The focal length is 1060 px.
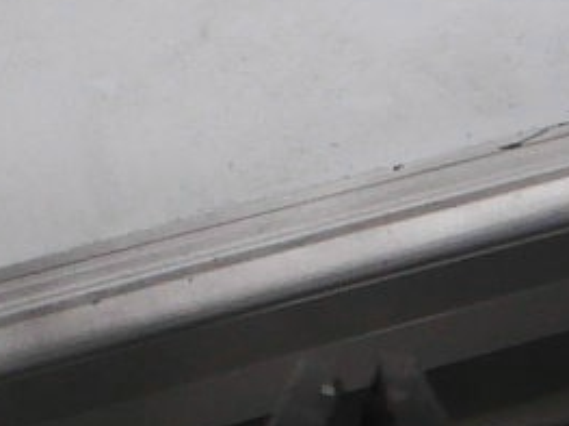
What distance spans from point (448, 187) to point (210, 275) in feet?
0.158

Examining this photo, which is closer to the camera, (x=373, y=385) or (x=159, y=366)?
(x=373, y=385)

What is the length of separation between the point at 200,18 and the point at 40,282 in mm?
58

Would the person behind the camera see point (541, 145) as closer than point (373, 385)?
No

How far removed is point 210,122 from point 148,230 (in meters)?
0.024

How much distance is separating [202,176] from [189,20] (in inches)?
1.19

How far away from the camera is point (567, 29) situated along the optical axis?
20.9 cm

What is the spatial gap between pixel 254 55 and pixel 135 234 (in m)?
0.041

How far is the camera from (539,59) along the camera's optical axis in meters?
0.208

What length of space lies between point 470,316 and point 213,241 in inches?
2.01

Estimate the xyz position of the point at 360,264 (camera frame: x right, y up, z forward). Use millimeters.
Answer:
(14, -10, 199)

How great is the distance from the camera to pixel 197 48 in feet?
0.673

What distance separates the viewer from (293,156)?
20.5 cm

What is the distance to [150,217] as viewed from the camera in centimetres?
20.3

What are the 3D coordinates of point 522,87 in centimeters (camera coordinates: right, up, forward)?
(4.7, 2.5, 20.8)

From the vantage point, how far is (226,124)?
20.5cm

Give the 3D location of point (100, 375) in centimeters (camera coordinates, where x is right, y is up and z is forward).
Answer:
(-3.3, -2.9, 19.6)

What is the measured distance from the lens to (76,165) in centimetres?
20.3

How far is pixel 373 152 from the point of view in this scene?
20.6cm

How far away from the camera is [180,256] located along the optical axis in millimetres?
201
